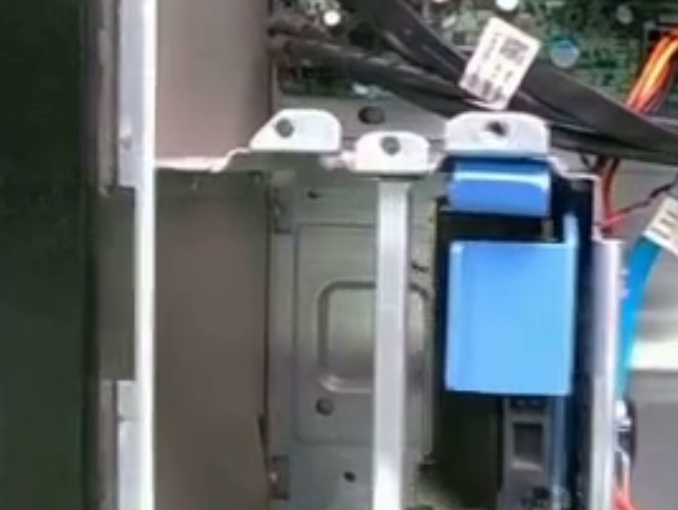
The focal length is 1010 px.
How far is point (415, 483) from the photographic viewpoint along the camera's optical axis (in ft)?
0.598

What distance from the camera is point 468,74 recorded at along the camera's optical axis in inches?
9.46

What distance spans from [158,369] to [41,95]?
8.9 cm

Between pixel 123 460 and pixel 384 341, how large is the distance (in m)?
0.047

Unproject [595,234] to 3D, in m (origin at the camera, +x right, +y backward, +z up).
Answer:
(0.047, -0.179, 0.004)

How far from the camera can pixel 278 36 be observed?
0.284m

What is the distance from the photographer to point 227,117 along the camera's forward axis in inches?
10.82

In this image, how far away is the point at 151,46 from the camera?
16.9 centimetres

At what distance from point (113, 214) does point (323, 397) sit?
17.8 centimetres

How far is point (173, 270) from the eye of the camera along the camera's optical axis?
9.73 inches

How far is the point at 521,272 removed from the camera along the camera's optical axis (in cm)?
16.8

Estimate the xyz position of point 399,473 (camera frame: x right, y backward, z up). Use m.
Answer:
(0.011, -0.179, -0.038)

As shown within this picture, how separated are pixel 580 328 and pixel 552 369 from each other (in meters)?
0.015

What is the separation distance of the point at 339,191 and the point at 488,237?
0.539ft

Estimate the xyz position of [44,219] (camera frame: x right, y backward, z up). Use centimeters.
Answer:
(-4.5, -16.6, 0.6)

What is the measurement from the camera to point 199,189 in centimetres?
26.3

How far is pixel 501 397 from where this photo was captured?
176 mm
